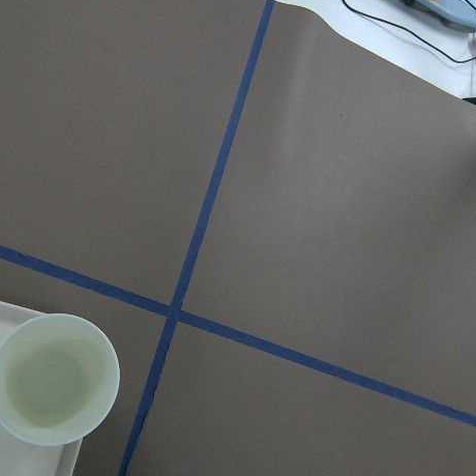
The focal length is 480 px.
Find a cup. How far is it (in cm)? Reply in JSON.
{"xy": [54, 372], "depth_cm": 36.3}
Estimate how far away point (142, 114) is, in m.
0.465
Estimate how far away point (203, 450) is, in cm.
38.7
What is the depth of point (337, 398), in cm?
44.2
